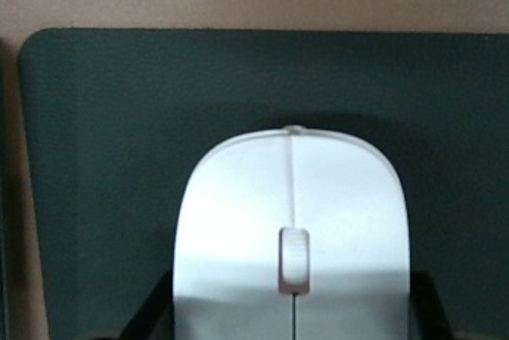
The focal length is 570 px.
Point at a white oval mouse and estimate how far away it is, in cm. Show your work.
Position in the image: (292, 247)
Endpoints: (173, 289), (407, 289)
Size in pixels = 407 - 173 = 234 px
Physical size: about 5.5 cm
Distance from the camera = focal length * physical size / size in pixels = 570 * 5.5 / 234 = 13.4 cm
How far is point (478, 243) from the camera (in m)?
0.177
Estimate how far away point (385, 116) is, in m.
0.167
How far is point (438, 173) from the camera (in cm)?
17.1
